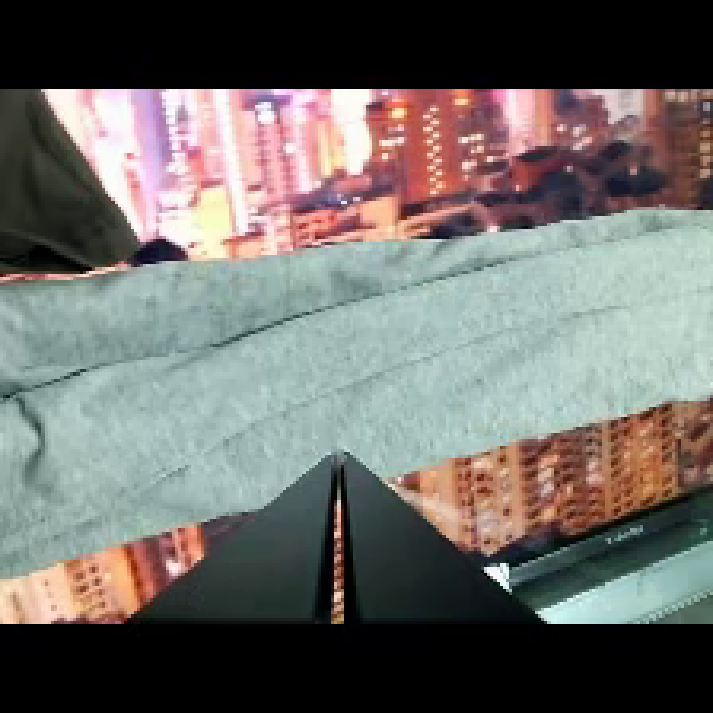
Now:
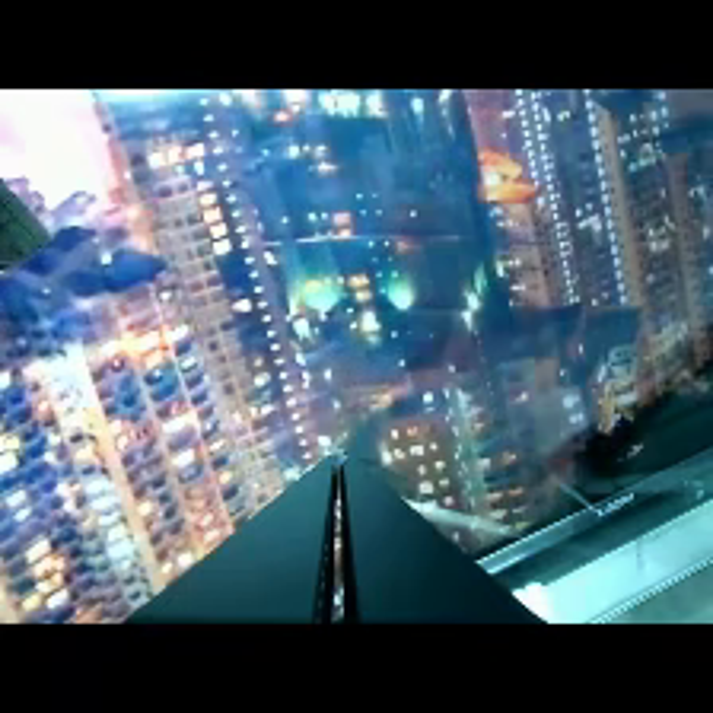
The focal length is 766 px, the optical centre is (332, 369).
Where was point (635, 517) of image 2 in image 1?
[641, 548]
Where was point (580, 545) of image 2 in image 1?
[587, 571]
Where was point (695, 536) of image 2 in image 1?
[694, 571]
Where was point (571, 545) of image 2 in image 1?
[579, 570]
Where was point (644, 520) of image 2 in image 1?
[649, 552]
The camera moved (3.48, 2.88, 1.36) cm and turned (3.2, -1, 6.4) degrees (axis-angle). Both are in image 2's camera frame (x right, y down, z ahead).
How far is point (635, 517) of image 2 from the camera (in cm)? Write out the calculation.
Same point in image 1: (641, 548)
Lens distortion: small
Without the rotation = (641, 548) rotated by (-3.2, 1, -6.4) degrees = (682, 558)
Parallax in x = 682 − 635 = 47 px
Pixels from centre = 682 − 332 = 350 px
Depth = (focal length × move right − pixels from centre × move ahead) ÷ parallax = (766 × 3.48 − 350 × 1.36) ÷ 47 = (2665.68 − 476) ÷ 47 = 2189.68 ÷ 47 = 46.6 cm
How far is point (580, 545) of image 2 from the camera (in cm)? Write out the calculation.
Same point in image 1: (587, 571)
Lens distortion: small
Without the rotation = (587, 571) rotated by (-3.2, 1, -6.4) degrees = (630, 587)
Parallax in x = 630 − 580 = 50 px
Pixels from centre = 630 − 332 = 298 px
Depth = (focal length × move right − pixels from centre × move ahead) ÷ parallax = (766 × 3.48 − 298 × 1.36) ÷ 50 = (2665.68 − 405.28) ÷ 50 = 2260.4 ÷ 50 = 45.2 cm
